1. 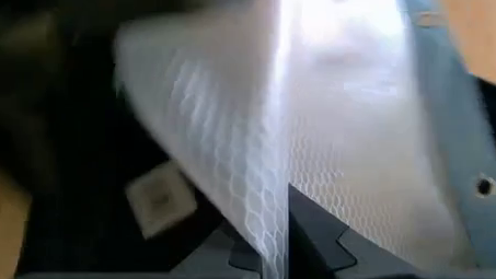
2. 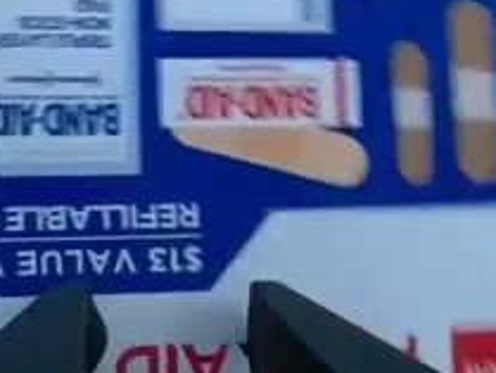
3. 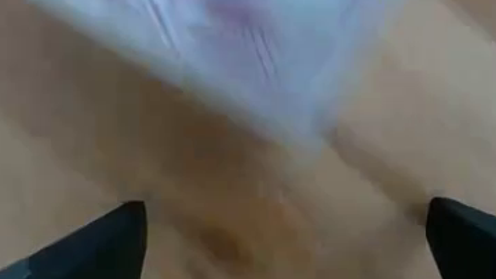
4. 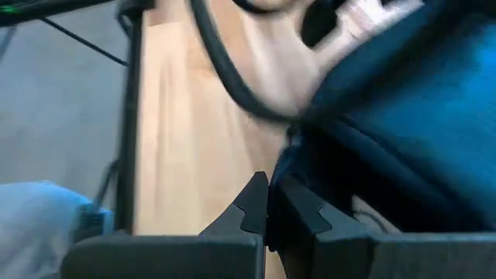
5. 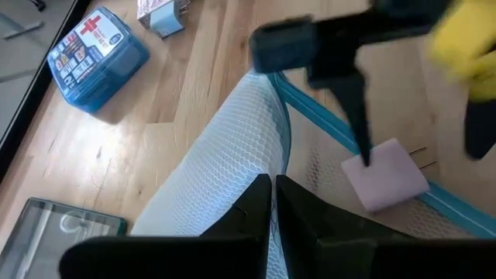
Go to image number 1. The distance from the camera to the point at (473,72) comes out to 0.257 m.
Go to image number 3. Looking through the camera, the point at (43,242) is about 0.112 m away.
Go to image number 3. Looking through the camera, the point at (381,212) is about 0.111 m away.
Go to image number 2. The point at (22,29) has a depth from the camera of 0.101 m.
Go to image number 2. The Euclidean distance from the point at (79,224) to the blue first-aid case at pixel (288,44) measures 0.039 m.
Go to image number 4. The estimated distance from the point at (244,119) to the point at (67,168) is 1.263 m.
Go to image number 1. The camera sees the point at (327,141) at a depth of 0.199 m.
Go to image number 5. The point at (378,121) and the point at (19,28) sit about 3.712 m from each other.
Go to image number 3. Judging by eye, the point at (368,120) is 0.107 m from the camera.
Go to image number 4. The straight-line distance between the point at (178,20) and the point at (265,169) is 0.263 m.
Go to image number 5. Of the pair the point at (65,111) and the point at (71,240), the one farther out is the point at (65,111).
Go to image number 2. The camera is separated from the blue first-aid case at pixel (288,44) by 0.111 m.
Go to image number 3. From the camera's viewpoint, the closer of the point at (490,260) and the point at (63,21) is the point at (490,260).
